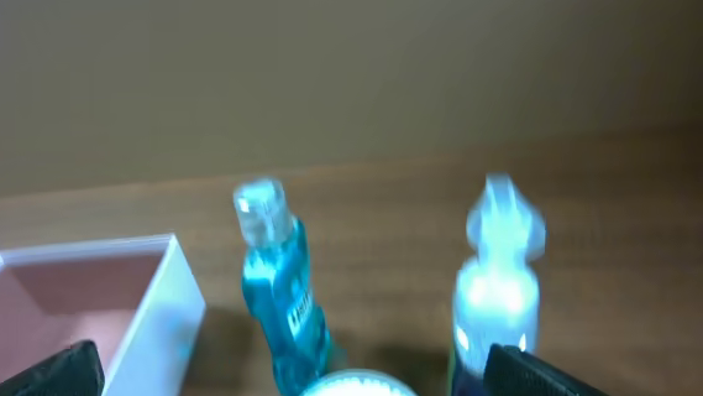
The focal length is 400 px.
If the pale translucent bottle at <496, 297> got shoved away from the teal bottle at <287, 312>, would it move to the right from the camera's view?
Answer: yes
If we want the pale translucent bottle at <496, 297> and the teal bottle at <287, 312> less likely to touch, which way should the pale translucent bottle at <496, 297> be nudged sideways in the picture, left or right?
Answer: right
